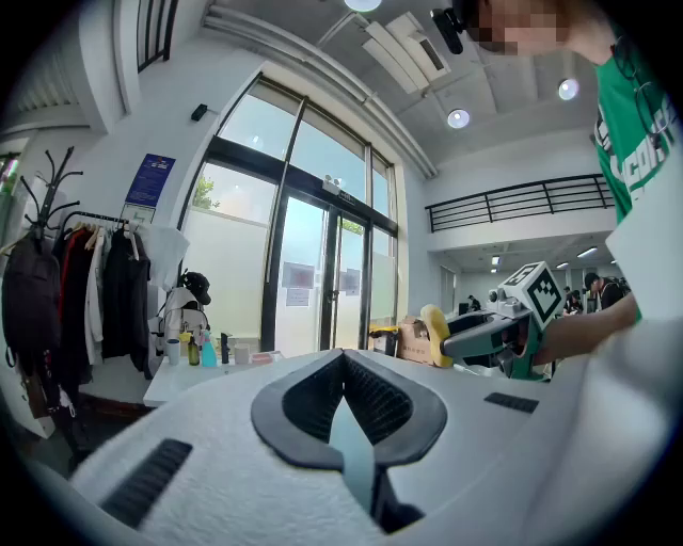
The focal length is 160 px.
Input: camera to pixel 240,157 distance pls
Reply in plain English.
Output: Along the camera's viewing axis, pixel 240,157 is 1.40 m out.
Input: Quick one: pixel 454,268 or pixel 356,319, which is farther out from the camera? Reply in plain English.
Output: Comparing pixel 356,319 with pixel 454,268, the object at greater depth is pixel 454,268.
Input: Which of pixel 442,365 and pixel 425,301 is the camera farther from? Reply in plain English.
Output: Measured from the camera, the farther of pixel 442,365 and pixel 425,301 is pixel 425,301.
Input: Could you estimate how far pixel 400,343 is from the camera? Reply in plain English.
Output: Seen from the camera, pixel 400,343 lies at a depth of 2.61 m.
Input: What's the depth to pixel 478,250? Reply in plain English.
Output: In this image, the depth of pixel 478,250 is roughly 3.61 m.
Input: How far apart, point to point, are pixel 400,343 and pixel 425,301? Reply in plain English.
Output: The distance of pixel 400,343 from pixel 425,301 is about 1.54 m.
